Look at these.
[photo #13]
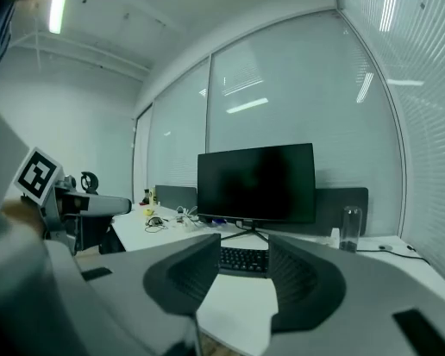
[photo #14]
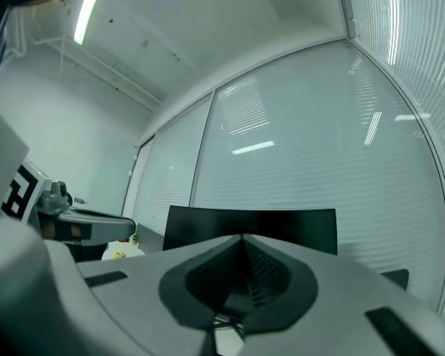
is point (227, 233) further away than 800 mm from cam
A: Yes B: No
B
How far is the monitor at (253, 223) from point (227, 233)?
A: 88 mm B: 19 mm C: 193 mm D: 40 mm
A
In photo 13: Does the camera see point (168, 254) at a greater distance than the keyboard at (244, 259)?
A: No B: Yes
A
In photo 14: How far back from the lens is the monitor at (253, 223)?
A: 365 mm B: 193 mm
A
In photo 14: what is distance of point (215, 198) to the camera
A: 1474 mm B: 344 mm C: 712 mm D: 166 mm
C
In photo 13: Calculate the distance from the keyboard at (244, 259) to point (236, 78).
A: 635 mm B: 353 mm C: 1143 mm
C
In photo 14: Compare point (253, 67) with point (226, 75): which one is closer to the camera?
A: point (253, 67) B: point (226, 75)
A
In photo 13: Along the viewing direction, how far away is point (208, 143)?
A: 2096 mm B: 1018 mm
B
